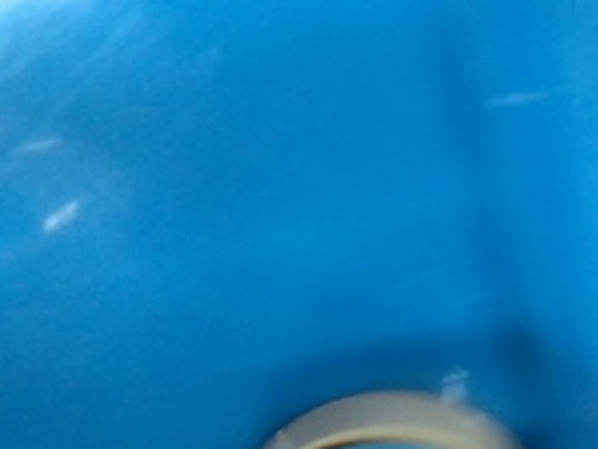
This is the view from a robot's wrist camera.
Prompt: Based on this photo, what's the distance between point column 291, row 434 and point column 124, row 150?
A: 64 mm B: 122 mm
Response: A: 64 mm

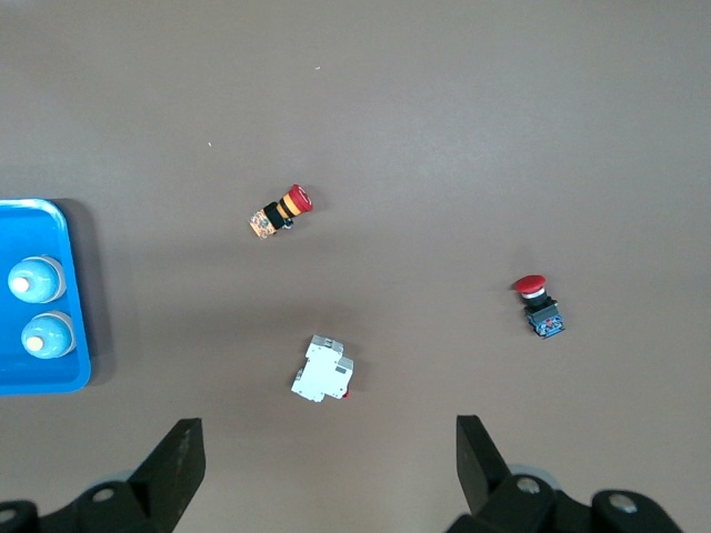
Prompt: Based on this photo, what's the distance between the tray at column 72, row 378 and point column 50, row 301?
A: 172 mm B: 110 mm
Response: B: 110 mm

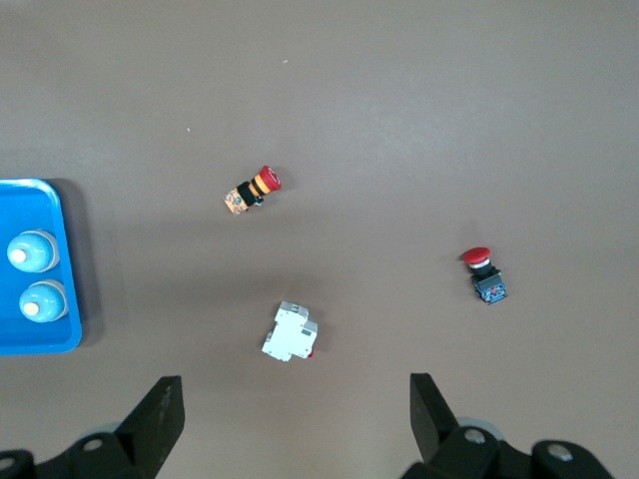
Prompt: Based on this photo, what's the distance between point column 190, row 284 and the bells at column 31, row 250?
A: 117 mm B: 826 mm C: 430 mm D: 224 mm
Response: D: 224 mm

